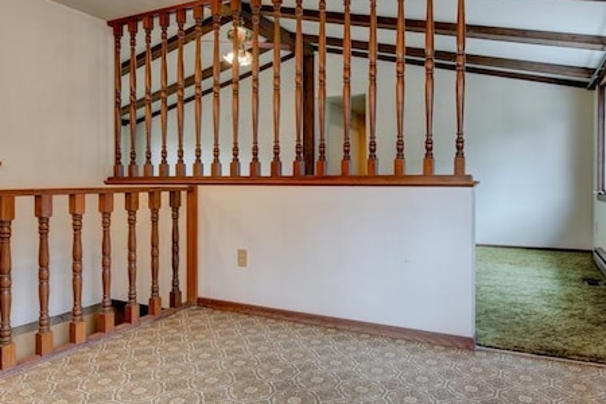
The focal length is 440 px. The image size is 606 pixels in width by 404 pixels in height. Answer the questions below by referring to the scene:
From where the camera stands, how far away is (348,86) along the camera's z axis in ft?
9.50

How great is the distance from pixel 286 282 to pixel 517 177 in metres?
4.18

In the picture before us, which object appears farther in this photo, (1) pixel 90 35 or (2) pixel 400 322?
(1) pixel 90 35

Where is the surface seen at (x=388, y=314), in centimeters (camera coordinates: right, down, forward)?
(53, 69, 272)

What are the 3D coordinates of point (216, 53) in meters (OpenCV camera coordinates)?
(-0.65, -1.12, 3.32)

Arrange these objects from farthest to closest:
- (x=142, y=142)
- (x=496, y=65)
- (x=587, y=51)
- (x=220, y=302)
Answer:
(x=142, y=142) → (x=496, y=65) → (x=587, y=51) → (x=220, y=302)

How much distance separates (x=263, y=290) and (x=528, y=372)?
5.63 ft

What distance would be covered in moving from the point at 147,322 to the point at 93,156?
1.68m

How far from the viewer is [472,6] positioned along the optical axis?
3487 millimetres

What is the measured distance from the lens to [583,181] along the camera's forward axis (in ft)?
18.2

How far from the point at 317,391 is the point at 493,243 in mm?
4764

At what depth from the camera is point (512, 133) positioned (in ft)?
19.0

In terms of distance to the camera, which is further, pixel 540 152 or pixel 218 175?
pixel 540 152

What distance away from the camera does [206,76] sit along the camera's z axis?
656 centimetres

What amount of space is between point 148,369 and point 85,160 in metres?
2.23

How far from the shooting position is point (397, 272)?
8.84ft

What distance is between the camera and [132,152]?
12.6 feet

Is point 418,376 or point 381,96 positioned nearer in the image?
point 418,376

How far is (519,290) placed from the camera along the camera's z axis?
12.3 ft

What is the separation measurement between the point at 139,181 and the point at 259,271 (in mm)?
1360

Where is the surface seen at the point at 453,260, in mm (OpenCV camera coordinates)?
(869, 336, 2536)

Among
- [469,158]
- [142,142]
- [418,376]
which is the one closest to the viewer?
[418,376]

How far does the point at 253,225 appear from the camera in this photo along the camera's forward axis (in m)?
3.19
